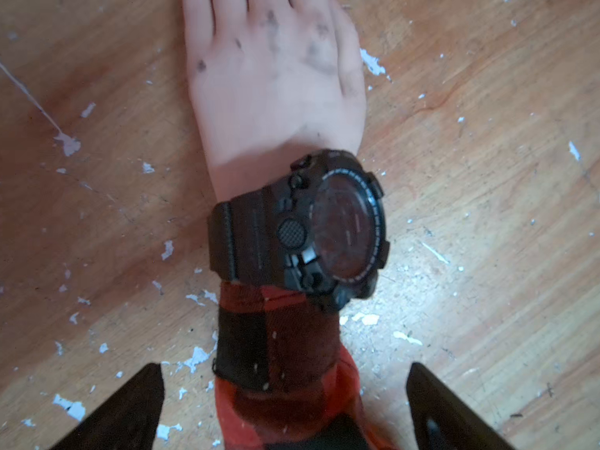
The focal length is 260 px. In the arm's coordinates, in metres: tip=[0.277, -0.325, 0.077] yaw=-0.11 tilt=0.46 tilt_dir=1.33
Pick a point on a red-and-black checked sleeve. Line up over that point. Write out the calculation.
Red-and-black checked sleeve: pixel (286, 383)
Where the gripper would land: (281, 368)
Offset right in the image: about 0.002 m
Offset up in the image: about -0.006 m
Image right, in the arm's axes = (cos(yaw), sin(yaw)) = (cos(-0.11), sin(-0.11)) = (0.994, -0.110)
Image up, in the arm's axes = (-sin(yaw), cos(yaw)) = (0.110, 0.994)
Move = offset right * image right + offset up * image up = 0.002 * (0.994, -0.110) + (-0.006) * (0.110, 0.994) = (0.001, -0.006) m
New position = tip + move = (0.277, -0.325) + (0.001, -0.006) = (0.278, -0.331) m
Distance to move = sqrt(0.001^2 + (-0.006)^2) = 0.006 m
Lined up to begin with (within 0.02 m)? 0.006 < 0.02, so yes
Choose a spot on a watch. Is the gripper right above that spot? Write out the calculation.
Watch: pixel (296, 235)
Where the gripper would land: (281, 368)
Offset right in the image: about 0.004 m
Offset up in the image: about 0.048 m
Image right, in the arm's axes = (cos(yaw), sin(yaw)) = (cos(-0.11), sin(-0.11)) = (0.994, -0.110)
Image up, in the arm's axes = (-sin(yaw), cos(yaw)) = (0.110, 0.994)
Move = offset right * image right + offset up * image up = 0.004 * (0.994, -0.110) + 0.048 * (0.110, 0.994) = (0.009, 0.047) m
New position = tip + move = (0.277, -0.325) + (0.009, 0.047) = (0.286, -0.278) m
Distance to move = sqrt(0.009^2 + 0.047^2) = 0.048 m
Lined up (within 0.02 m)? 0.048 >= 0.02, so no
